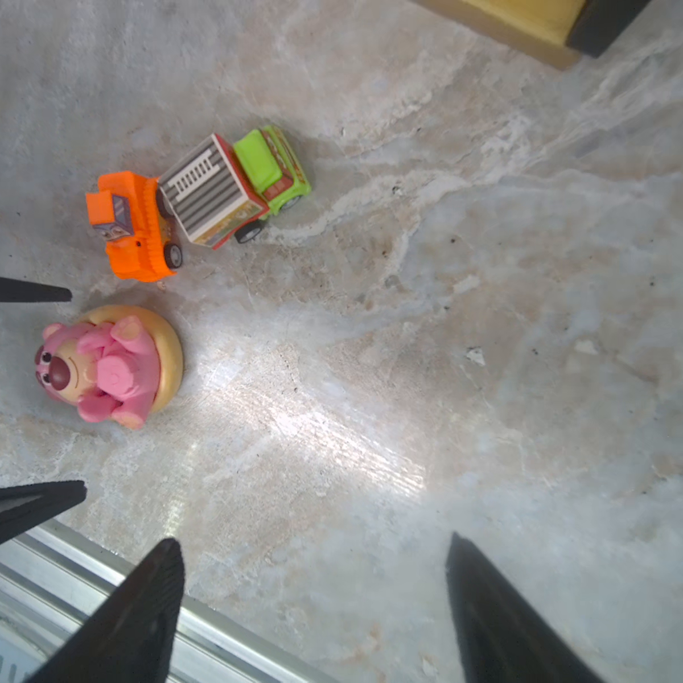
tool tip to the pink figurine, distance please
Answer:
123 millimetres.
Which way is the orange car from the hand, and how far along each of the hand's axes?
Answer:
Left: 77 millimetres / up: 56 millimetres / forward: 107 millimetres.
